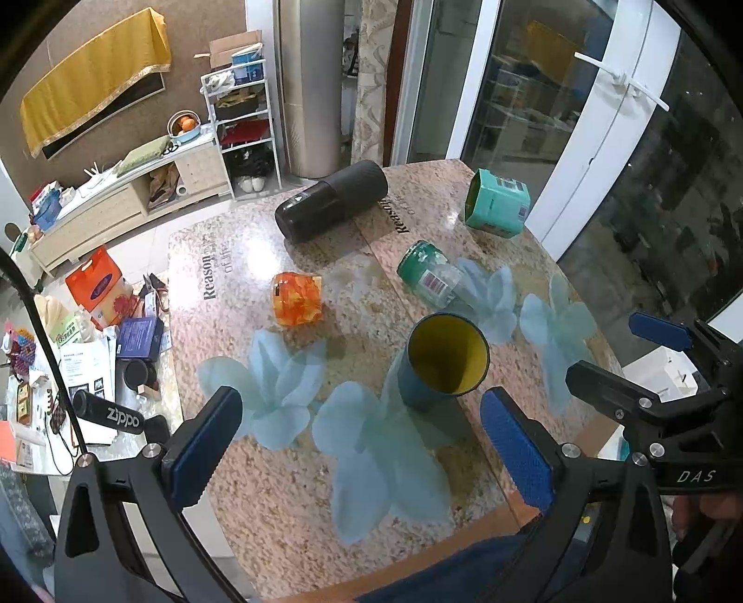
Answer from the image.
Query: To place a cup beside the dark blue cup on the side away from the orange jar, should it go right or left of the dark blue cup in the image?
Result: Right.
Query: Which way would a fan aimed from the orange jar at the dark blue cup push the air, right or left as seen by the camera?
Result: Right.
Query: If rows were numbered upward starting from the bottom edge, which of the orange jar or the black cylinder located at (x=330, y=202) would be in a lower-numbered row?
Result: The orange jar.
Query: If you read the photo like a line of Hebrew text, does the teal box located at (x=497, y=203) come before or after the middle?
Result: Before.
